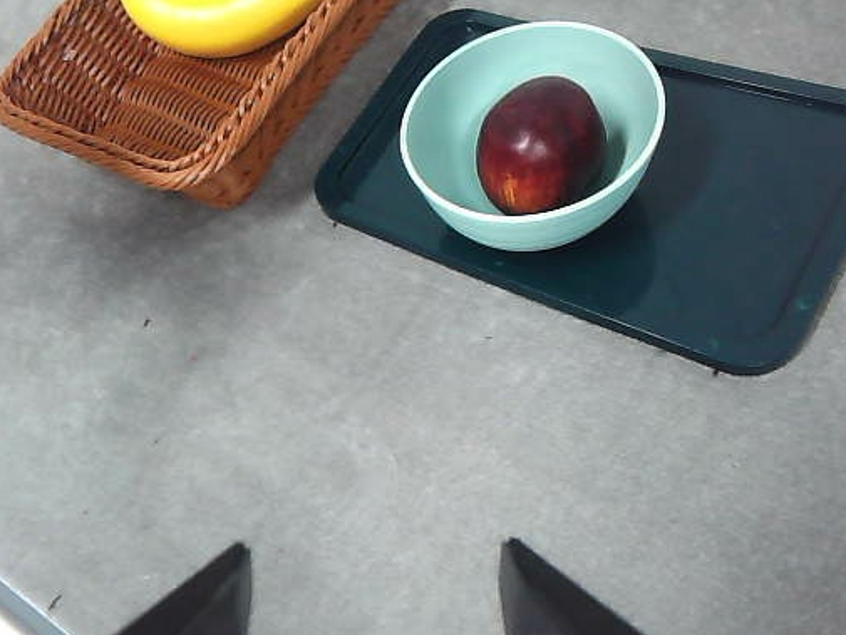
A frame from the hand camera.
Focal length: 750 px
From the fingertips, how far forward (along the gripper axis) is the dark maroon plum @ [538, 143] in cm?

Estimated 25.8 centimetres.

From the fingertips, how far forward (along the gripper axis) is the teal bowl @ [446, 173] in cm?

Estimated 29.7 centimetres.

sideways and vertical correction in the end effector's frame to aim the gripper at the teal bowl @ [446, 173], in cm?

Go 3.8 centimetres to the right and 3.3 centimetres up.

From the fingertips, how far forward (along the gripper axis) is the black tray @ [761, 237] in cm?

Estimated 25.2 centimetres.

